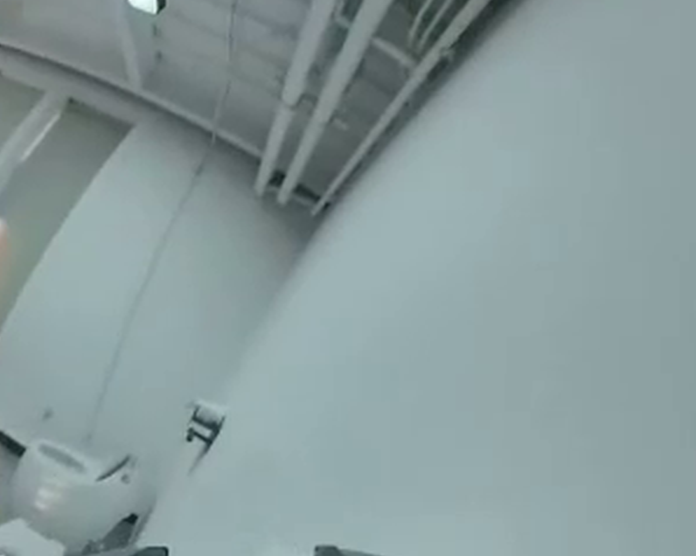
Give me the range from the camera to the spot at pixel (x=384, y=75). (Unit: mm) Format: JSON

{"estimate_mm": 1613}

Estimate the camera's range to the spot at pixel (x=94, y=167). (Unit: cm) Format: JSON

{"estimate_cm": 201.6}

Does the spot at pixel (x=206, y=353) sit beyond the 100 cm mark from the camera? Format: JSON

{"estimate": true}

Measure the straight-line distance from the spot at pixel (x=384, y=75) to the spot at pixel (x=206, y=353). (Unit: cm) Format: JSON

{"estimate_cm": 173.9}

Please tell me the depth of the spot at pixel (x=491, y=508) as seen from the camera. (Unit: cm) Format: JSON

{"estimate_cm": 15.5}

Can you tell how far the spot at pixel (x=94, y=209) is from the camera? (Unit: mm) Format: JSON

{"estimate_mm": 1891}

